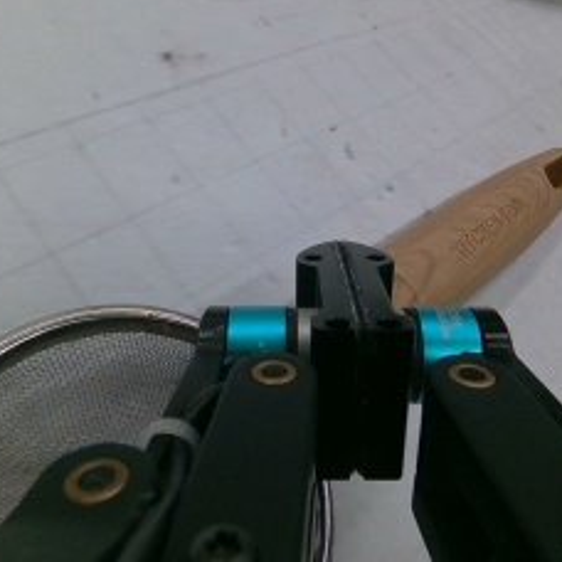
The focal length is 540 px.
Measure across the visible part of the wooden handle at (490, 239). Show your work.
Real size ≈ 2.4 cm
Opposite edges: (463, 194), (506, 265)
Size in the image = √((506 − 463)² + (265 − 194)²) = 83 px
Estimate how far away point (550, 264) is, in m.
0.170
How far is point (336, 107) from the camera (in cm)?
17.1
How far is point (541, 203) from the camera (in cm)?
16.4
